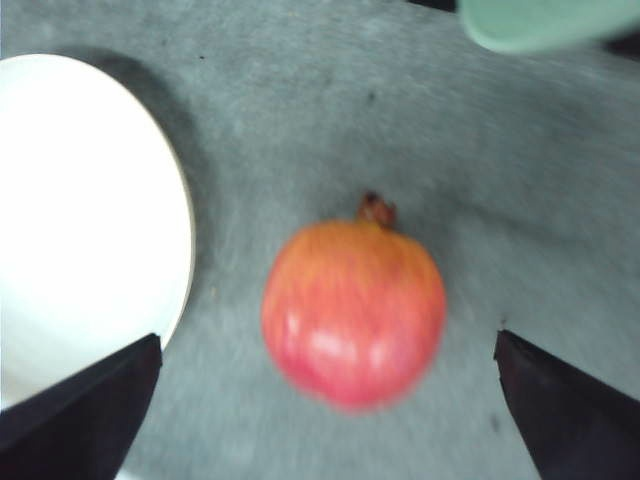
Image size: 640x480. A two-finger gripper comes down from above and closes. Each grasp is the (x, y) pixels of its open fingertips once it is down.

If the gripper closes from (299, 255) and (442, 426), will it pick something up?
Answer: No

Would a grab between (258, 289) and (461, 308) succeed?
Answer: Yes

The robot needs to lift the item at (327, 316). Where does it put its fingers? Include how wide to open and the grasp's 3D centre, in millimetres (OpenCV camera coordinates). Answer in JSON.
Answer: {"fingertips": [[283, 225], [430, 387]], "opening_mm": 90, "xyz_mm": [11, 27, 188]}

